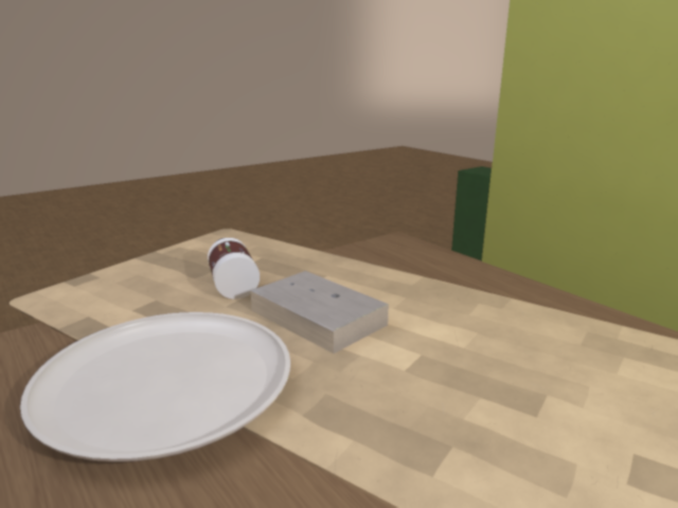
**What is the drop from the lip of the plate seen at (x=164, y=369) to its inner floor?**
about 11 mm

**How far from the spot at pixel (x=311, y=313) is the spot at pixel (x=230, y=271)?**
about 123 mm

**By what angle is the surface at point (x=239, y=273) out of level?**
about 90 degrees

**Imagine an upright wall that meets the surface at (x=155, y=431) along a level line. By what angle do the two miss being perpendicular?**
about 0 degrees

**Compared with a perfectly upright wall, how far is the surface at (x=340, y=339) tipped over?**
about 0 degrees

